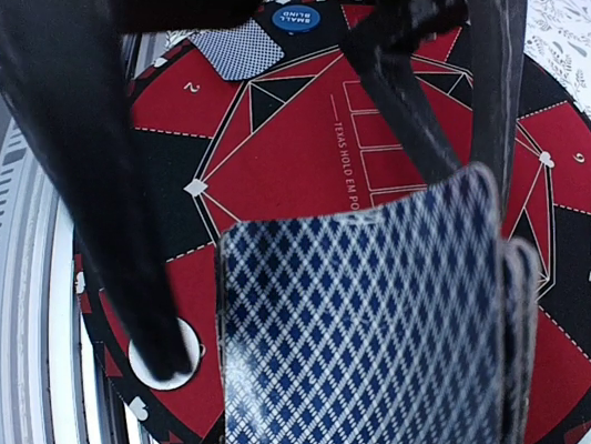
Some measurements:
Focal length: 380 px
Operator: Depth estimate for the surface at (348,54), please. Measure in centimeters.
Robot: about 11.8 centimetres
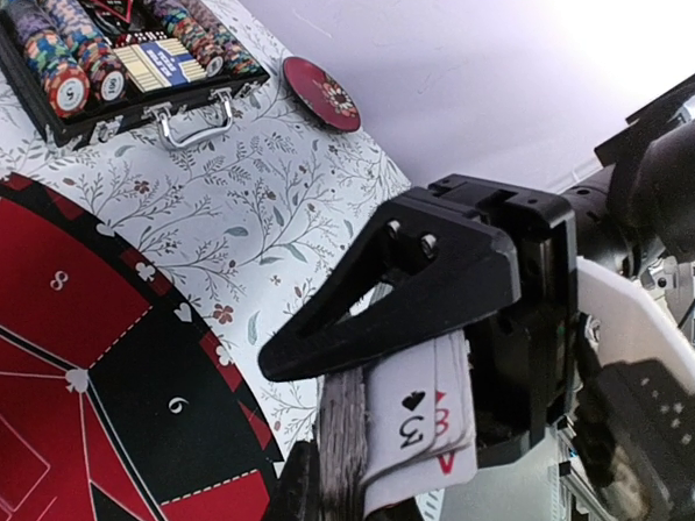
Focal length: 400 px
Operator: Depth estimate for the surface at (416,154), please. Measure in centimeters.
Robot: about 72.8 centimetres
